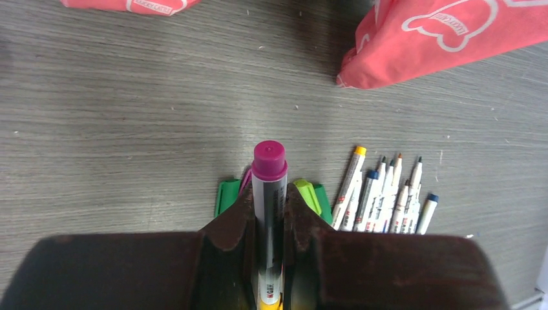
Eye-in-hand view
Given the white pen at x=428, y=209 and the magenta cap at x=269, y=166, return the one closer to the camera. magenta cap
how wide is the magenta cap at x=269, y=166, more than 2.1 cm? no
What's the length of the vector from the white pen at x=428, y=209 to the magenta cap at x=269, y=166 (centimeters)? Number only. 29.8
